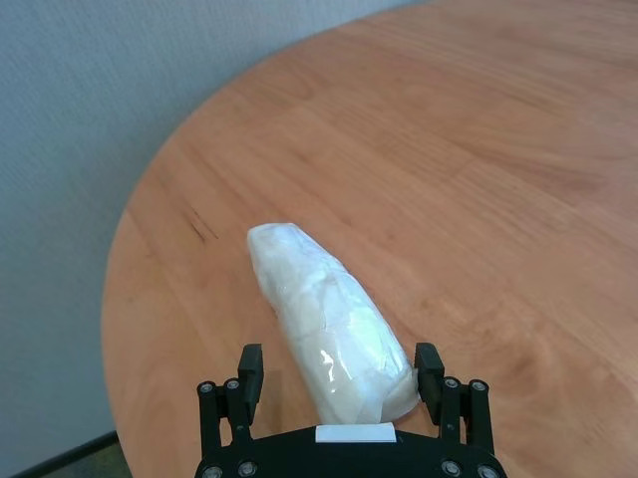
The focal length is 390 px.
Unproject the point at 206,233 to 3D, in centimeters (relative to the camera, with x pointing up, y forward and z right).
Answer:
(0.7, 28.1, -7.7)

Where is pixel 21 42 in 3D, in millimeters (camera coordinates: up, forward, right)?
(191, 368, -278)

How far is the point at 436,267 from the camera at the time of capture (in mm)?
232

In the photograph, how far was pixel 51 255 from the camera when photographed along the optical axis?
0.541 meters

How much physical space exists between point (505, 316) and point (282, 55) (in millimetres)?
374

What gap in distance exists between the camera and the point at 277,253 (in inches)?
8.08

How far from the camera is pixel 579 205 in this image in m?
0.242

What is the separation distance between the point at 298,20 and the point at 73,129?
0.285 m

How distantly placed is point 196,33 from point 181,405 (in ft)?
1.254

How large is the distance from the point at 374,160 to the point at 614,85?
203 mm

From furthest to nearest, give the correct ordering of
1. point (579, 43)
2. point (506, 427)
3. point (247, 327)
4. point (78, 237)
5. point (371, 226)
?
point (78, 237)
point (579, 43)
point (371, 226)
point (247, 327)
point (506, 427)

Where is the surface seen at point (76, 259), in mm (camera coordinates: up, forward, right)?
(-24, 561, -344)

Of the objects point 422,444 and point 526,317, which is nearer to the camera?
point 422,444

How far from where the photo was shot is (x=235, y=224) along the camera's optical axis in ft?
0.925

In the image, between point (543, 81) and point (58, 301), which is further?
point (58, 301)

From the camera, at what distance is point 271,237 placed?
0.703ft

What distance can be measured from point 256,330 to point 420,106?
238mm

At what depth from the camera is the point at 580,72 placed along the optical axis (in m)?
0.328

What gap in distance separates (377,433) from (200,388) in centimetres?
6.9

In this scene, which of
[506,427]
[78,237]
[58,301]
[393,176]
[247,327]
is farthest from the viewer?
[58,301]

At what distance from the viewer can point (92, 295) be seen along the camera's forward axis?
618 mm

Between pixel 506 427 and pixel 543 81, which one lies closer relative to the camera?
pixel 506 427

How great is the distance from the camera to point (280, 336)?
0.721 ft
